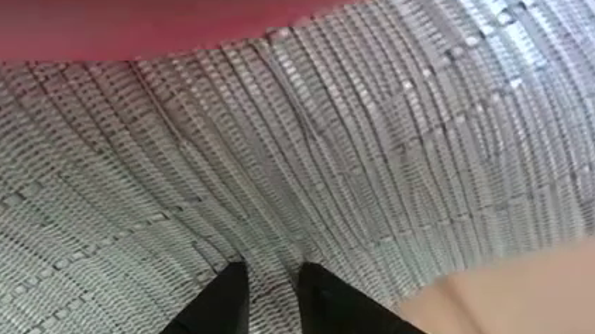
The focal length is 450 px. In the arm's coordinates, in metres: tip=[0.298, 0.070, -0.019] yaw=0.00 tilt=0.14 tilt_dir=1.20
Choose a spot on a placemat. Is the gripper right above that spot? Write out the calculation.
Placemat: pixel (271, 227)
Going straight down, the gripper lands at: (286, 291)
Offset right in the picture ≈ -0.005 m
Offset up in the picture ≈ 0.018 m
Picture right, in the arm's axes = (cos(yaw), sin(yaw)) = (cos(0.00), sin(0.00)) = (1.000, 0.000)
Picture up, in the arm's axes = (-sin(yaw), cos(yaw)) = (0.000, 1.000)
Move = offset right · picture right + offset up · picture up = -0.005 · (1.000, 0.000) + 0.018 · (0.000, 1.000) = (-0.005, 0.018) m
Goal = tip + move = (0.298, 0.070) + (-0.005, 0.018) = (0.293, 0.088) m
Length of the move = √((-0.005)² + 0.018²) = 0.019 m
Lined up (within 0.02 m)? 0.019 < 0.02, so yes
